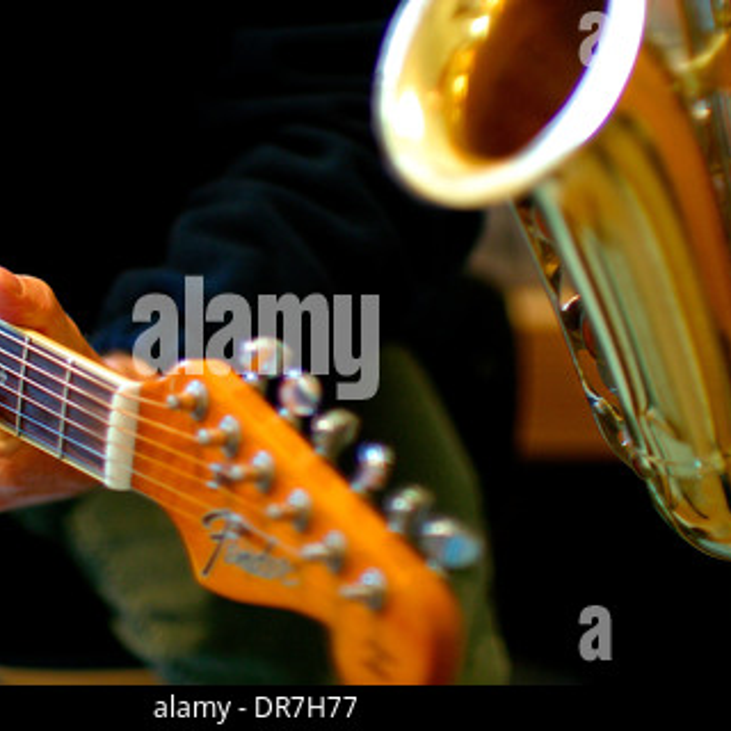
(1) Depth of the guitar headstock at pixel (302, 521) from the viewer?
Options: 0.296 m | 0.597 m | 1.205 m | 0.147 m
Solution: 0.597 m
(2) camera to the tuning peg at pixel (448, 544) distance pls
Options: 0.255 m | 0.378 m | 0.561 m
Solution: 0.561 m
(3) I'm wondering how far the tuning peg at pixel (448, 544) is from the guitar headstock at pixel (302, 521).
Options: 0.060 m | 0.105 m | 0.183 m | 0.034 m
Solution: 0.060 m
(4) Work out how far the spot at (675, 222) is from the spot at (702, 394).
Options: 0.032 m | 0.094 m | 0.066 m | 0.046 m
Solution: 0.066 m
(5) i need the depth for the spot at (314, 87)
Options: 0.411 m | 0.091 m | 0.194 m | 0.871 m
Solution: 0.871 m
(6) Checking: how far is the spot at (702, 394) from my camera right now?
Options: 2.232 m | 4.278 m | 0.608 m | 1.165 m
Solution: 0.608 m
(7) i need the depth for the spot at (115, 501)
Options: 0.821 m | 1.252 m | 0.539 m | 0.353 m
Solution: 0.821 m
